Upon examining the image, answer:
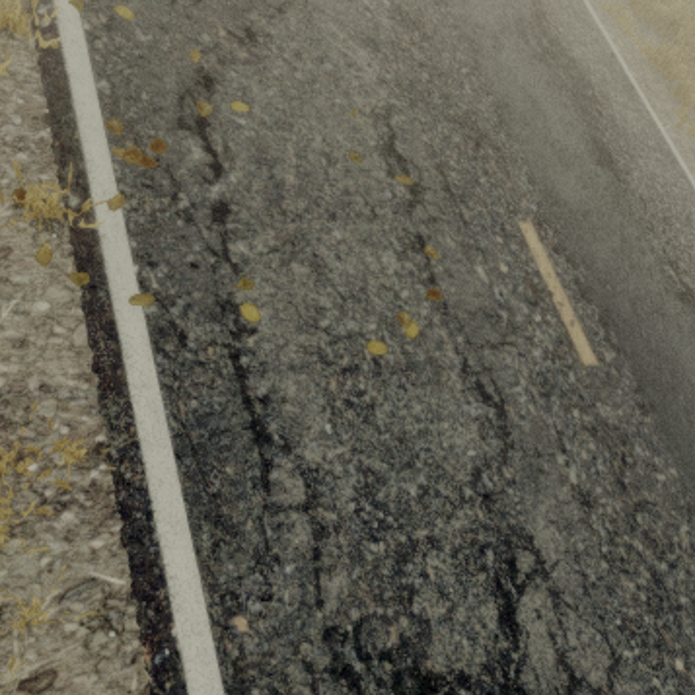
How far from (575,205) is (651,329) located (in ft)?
4.88

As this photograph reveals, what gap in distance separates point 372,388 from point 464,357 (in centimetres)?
88

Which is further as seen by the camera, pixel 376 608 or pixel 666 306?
pixel 666 306

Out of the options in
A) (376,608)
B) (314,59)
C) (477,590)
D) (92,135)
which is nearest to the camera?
(376,608)

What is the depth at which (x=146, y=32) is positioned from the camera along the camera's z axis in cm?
522

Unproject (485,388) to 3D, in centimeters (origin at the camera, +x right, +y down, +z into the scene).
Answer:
(104, 33, 465)

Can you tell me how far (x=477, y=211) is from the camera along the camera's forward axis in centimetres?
572

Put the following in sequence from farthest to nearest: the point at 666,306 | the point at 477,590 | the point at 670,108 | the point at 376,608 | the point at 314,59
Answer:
the point at 670,108, the point at 666,306, the point at 314,59, the point at 477,590, the point at 376,608

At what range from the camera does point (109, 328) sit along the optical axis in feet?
12.5

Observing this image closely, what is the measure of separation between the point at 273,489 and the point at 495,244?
10.3 feet

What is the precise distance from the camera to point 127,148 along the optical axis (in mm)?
4520

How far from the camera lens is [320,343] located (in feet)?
14.1

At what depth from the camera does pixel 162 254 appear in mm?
4197

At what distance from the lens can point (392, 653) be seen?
336 cm

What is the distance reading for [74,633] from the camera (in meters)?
2.97

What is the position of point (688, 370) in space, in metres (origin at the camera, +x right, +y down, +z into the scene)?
(3.24, 0.25, 5.88)

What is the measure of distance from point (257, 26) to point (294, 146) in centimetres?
138

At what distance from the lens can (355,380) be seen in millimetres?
4237

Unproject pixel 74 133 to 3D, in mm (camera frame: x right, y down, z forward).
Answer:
(-1856, -1426, 4472)

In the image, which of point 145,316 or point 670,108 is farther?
point 670,108

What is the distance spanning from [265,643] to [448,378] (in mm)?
2261

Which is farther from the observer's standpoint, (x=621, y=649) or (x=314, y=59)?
(x=314, y=59)

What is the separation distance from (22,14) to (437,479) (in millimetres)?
4570
